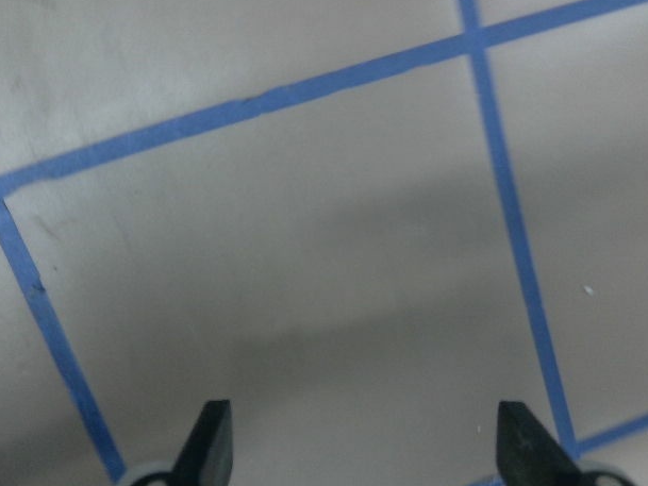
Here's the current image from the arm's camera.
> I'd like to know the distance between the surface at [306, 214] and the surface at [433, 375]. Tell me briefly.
Approximately 11.6 cm.
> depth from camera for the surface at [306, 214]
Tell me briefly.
25.6 cm.
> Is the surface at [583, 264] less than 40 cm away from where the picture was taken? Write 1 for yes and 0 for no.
1
